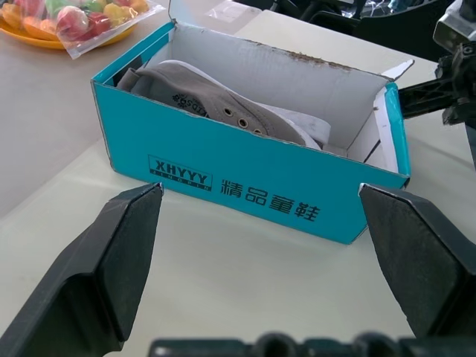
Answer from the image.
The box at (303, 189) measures 22.1 cm across.
